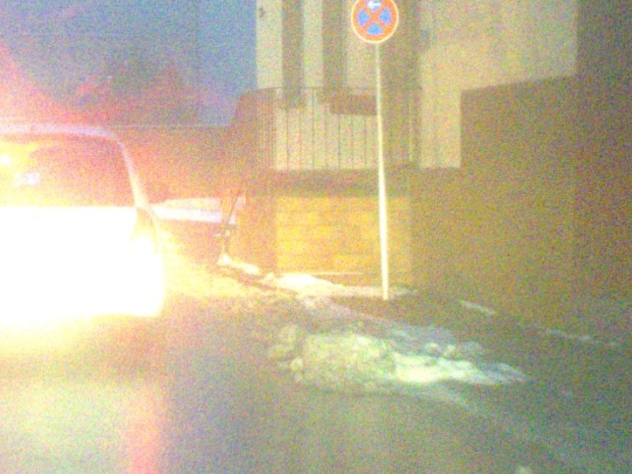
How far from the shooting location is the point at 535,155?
78.4 feet

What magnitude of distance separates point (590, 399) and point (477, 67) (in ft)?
27.6

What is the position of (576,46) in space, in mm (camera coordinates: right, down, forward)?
(1949, -1418, 22533)

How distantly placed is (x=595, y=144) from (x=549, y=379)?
482cm

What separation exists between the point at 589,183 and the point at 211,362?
18.3 feet

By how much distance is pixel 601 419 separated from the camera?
15.0 m

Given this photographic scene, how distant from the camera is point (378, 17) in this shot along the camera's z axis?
2471cm

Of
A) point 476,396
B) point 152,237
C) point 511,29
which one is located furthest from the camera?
point 511,29

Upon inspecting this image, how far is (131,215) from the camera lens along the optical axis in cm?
1727

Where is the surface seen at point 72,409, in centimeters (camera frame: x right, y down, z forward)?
(-139, 99, 1713)

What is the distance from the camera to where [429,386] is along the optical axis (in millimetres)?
16361

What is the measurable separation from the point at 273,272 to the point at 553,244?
4.24 m

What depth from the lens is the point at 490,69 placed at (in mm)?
24727

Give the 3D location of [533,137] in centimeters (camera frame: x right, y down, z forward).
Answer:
(171, -78, 2361)

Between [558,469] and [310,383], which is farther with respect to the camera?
[310,383]

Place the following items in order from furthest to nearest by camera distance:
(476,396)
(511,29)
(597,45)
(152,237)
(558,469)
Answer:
(511,29) → (597,45) → (152,237) → (476,396) → (558,469)

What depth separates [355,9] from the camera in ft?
81.0

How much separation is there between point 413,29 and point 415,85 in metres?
0.46

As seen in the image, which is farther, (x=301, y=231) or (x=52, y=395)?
(x=301, y=231)

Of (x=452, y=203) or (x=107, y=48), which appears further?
(x=107, y=48)

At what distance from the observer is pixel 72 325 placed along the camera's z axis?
17114mm

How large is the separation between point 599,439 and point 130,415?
159 inches

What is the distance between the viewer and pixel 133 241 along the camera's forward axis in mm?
17214
